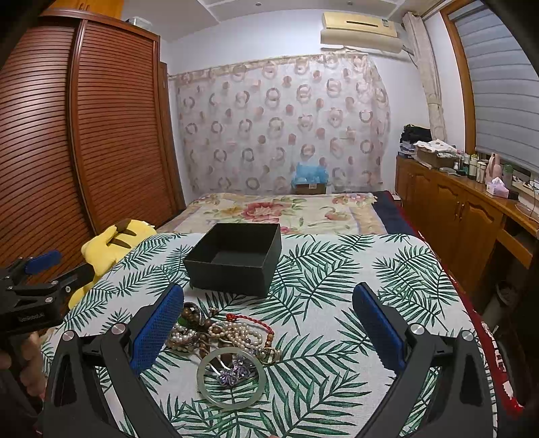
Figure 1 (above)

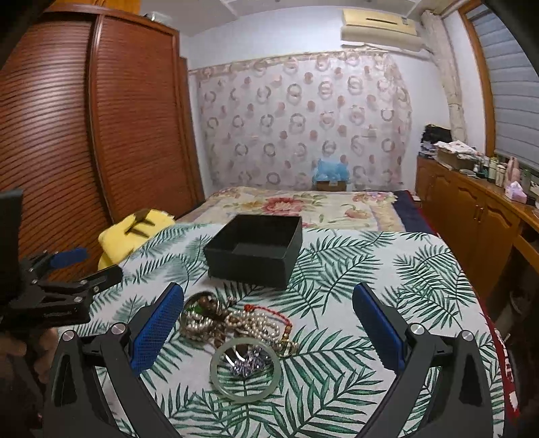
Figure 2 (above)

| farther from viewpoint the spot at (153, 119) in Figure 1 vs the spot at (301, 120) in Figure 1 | the spot at (301, 120) in Figure 1 |
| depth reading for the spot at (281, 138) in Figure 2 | 203.6 cm |
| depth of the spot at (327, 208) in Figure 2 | 123.6 cm |
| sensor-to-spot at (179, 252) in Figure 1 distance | 42.3 cm |
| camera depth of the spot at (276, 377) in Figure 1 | 17.7 cm |
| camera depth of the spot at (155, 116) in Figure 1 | 110.7 cm |
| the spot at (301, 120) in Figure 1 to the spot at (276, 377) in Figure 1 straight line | 215.3 cm |
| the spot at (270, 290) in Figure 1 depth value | 30.1 cm |
